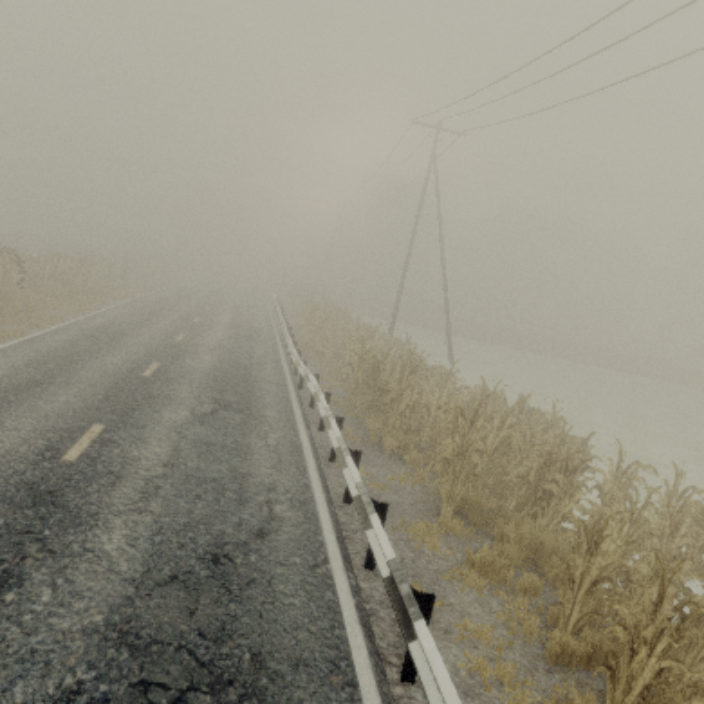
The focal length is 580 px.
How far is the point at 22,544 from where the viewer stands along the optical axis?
578cm

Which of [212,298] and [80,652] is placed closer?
[80,652]

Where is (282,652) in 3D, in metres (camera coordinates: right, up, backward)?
(-0.62, -2.70, -5.00)

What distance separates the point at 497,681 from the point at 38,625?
4216 millimetres

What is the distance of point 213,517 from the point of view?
728 centimetres

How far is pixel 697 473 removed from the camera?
64.1ft

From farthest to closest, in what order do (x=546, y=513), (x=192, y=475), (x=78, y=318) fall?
(x=78, y=318)
(x=546, y=513)
(x=192, y=475)

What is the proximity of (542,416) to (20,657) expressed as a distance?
12.8 meters

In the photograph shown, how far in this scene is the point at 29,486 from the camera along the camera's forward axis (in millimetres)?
7052

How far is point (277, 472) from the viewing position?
9.42 metres

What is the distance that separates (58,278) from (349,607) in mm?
26246

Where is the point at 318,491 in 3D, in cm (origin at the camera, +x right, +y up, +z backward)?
(-52, -224, -903)

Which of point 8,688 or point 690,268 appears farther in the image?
point 690,268

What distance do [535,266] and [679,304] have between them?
18.4 m

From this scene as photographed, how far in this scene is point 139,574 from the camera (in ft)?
18.6

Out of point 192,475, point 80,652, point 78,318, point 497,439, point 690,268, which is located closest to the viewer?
point 80,652

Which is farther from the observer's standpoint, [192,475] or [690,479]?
[690,479]

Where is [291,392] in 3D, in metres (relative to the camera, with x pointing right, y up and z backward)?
(-1.63, -1.16, -15.69)

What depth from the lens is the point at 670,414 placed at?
33301mm

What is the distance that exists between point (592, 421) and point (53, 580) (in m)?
24.8
